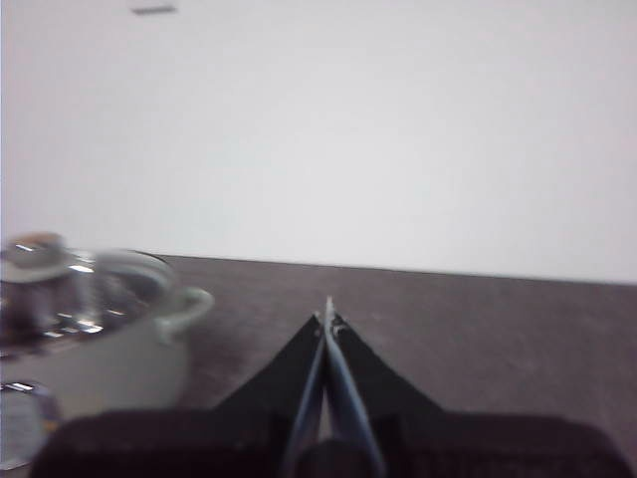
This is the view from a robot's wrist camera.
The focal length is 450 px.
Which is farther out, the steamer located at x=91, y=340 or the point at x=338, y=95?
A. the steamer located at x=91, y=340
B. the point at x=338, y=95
B
